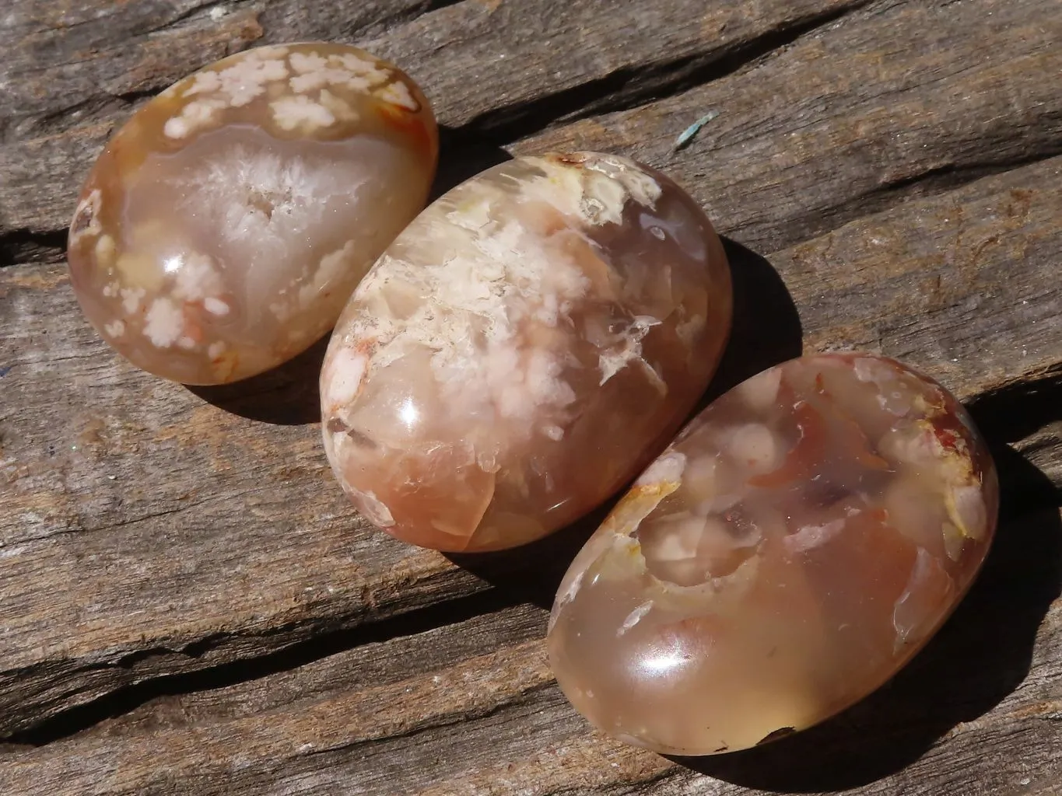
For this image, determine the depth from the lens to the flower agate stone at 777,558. around 174 mm
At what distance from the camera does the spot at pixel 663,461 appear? around 181 mm
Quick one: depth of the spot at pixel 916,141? around 205 mm
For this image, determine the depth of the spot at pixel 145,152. around 189 mm
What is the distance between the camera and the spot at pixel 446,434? around 173 mm
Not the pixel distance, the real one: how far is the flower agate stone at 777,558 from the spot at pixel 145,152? around 96 mm
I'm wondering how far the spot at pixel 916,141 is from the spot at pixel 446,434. around 82 mm
